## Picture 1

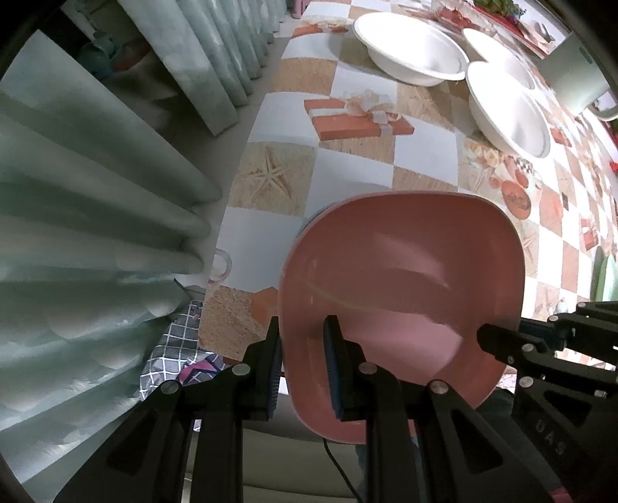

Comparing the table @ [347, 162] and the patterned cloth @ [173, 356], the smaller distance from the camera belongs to the table.
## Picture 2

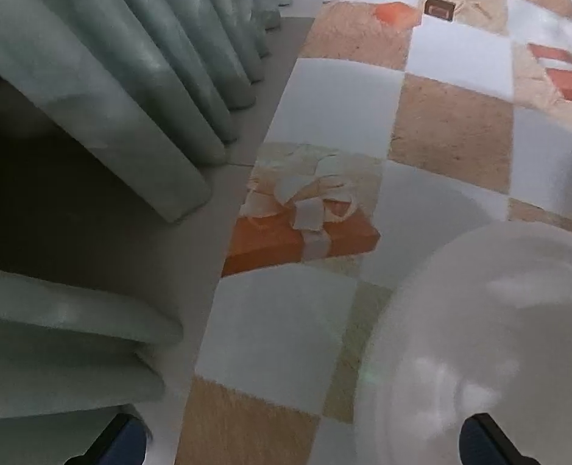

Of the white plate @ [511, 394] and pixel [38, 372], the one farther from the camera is pixel [38, 372].
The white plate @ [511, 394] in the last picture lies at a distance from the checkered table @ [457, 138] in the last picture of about 5.0in.
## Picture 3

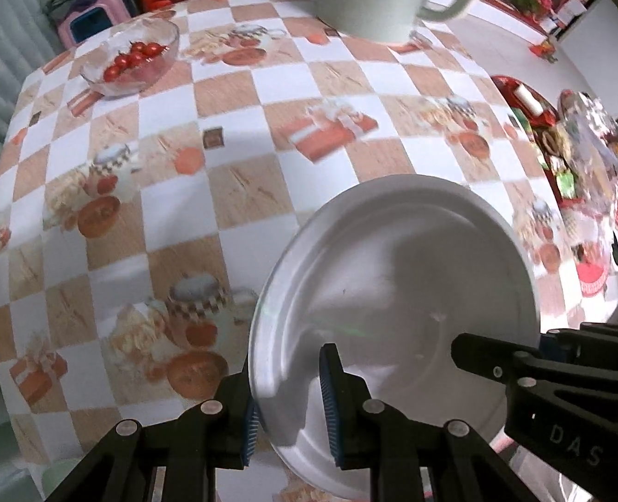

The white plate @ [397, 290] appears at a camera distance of 5.2in.
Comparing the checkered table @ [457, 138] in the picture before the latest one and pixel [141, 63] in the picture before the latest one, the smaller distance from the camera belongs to the checkered table @ [457, 138] in the picture before the latest one.
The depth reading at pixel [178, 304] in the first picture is 24.8in.
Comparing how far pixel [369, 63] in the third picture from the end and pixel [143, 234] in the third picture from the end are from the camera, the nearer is pixel [369, 63] in the third picture from the end.
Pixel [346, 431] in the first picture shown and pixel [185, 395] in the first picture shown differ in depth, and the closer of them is pixel [185, 395] in the first picture shown.
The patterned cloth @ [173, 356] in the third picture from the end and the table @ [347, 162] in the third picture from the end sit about 20.9in from each other.
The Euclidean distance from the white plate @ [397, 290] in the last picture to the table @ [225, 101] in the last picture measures 9.8in.
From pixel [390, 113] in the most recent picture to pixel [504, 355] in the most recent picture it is 10.6in.
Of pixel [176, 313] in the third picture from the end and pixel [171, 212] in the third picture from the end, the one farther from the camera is pixel [176, 313] in the third picture from the end.
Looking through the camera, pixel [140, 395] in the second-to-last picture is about 25.2in away.
